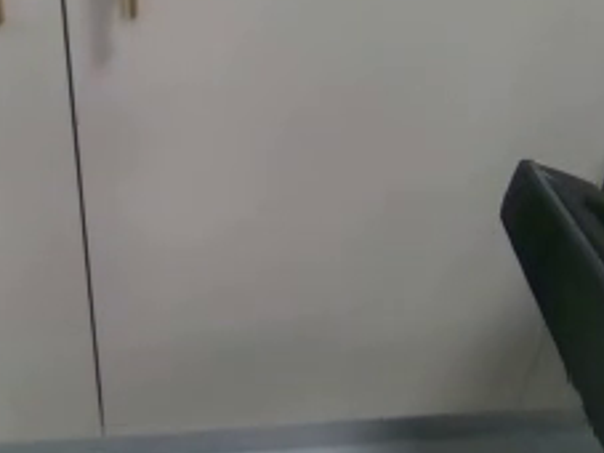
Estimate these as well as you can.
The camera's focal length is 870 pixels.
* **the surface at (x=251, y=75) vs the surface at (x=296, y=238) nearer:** surface at (x=251, y=75)
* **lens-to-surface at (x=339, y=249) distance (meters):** 0.736
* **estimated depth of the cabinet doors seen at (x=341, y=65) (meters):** 0.623
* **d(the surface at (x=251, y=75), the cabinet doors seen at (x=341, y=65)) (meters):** 0.063
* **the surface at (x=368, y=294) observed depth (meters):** 0.779
